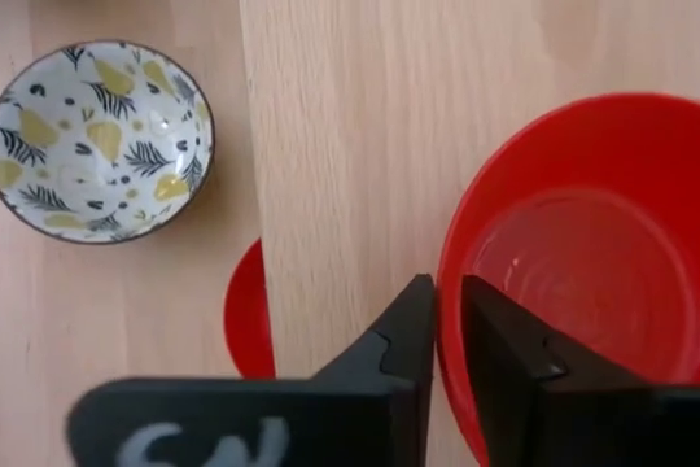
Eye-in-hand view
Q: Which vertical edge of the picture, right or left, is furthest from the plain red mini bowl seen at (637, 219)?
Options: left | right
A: left
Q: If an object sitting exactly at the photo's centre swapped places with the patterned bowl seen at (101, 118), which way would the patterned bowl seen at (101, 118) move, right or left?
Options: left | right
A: right
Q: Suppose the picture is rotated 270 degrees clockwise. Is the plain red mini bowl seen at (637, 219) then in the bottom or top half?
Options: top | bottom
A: top
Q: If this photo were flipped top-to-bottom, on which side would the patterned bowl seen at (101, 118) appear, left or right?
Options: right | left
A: left
